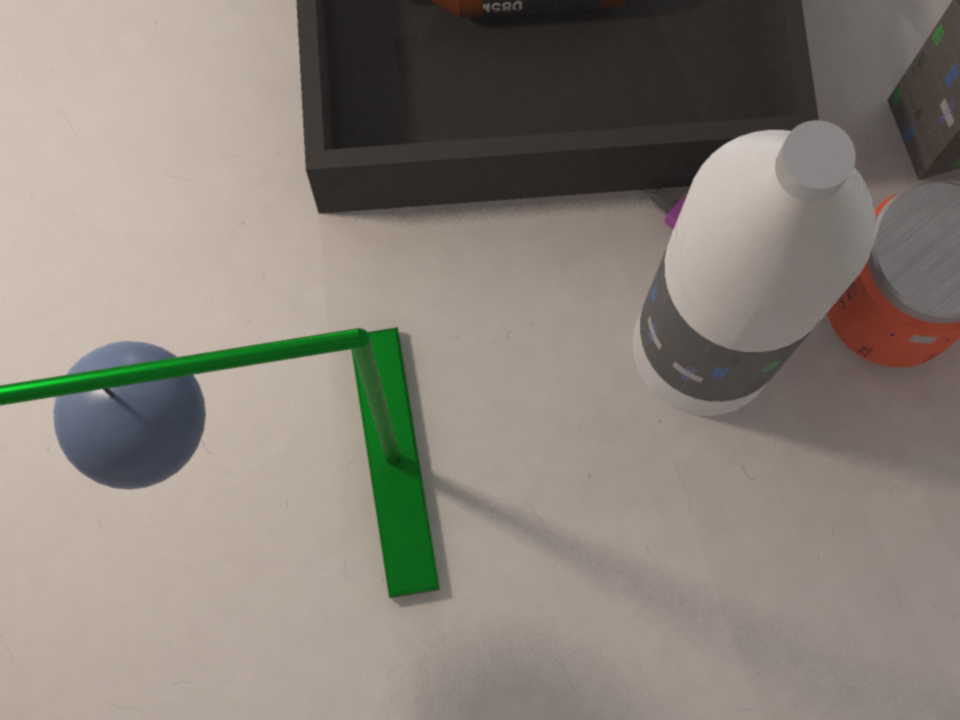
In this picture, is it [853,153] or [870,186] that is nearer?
[853,153]

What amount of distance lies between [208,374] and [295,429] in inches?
2.51

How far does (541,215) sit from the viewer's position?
935 mm

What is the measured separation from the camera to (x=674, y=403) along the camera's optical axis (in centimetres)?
89.5

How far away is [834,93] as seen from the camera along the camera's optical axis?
0.955m

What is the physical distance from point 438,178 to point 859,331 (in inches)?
10.42

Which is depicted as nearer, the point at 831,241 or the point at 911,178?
the point at 831,241

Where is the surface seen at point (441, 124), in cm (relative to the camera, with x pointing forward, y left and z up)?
(94.5, 2.4, 14.9)

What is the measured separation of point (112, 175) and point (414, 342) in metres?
0.220

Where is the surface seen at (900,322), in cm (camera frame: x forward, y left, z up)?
(82.8, -23.4, 2.1)

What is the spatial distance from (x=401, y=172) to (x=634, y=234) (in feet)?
0.513

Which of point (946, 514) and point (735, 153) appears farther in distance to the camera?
point (946, 514)

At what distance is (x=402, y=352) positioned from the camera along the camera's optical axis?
2.995 feet

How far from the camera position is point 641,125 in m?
0.946

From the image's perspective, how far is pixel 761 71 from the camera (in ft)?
3.135

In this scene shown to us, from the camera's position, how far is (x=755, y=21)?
96.4 cm

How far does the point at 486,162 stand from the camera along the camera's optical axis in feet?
2.863
